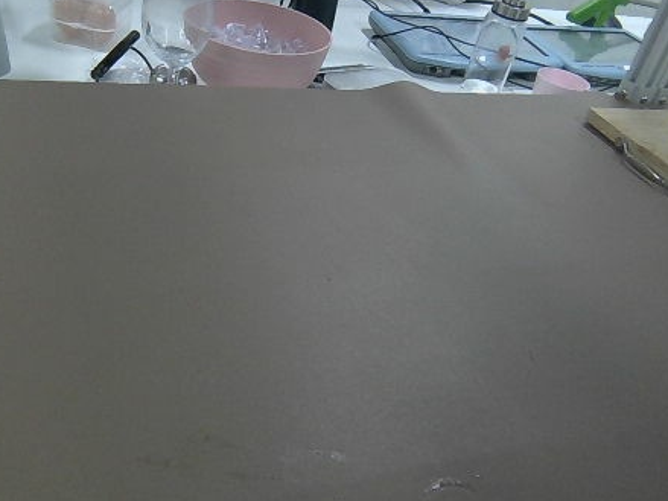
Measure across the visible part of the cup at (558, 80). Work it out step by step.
Real span ~ 7.4 cm
Opposite edges: (534, 80), (588, 80)
Span in pixels = 588 - 534 = 54 px
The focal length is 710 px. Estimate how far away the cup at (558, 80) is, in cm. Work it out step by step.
Depth = focal length * real span / span in pixels = 710 * 7.4 / 54 = 97.3 cm
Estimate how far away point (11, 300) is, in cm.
43.4
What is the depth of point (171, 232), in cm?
51.8
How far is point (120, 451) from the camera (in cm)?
36.1
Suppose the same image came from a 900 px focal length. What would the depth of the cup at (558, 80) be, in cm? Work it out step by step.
Depth = focal length * real span / span in pixels = 900 * 7.4 / 54 = 123.3 cm
